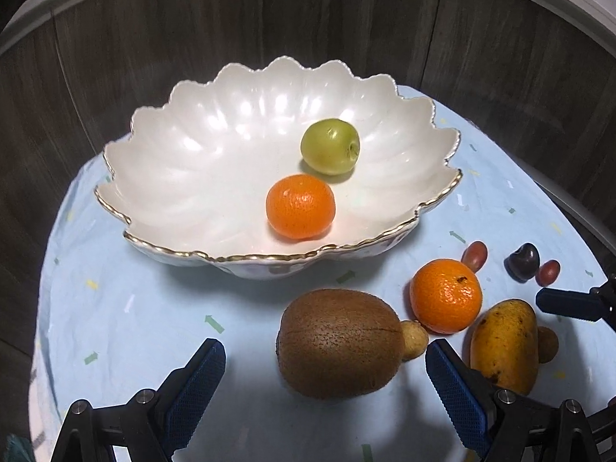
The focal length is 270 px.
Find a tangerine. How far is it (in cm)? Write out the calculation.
Location: (300, 202)
Edges: (266, 211), (334, 202)
Size in the image = sqrt((334 - 266)**2 + (211 - 202)**2) = 69 px
Physical size ~ 4.3 cm
Distance = focal length * physical size / size in the image = 270 * 4.3 / 69 = 16.8 cm
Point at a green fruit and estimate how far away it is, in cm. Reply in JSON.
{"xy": [329, 145], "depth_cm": 18.5}
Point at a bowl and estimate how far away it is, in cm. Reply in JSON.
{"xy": [194, 171], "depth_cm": 21.6}
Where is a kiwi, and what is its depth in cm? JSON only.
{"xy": [339, 345], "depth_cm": 10.4}
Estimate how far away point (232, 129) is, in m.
0.248
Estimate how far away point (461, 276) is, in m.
0.138
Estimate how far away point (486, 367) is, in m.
0.118
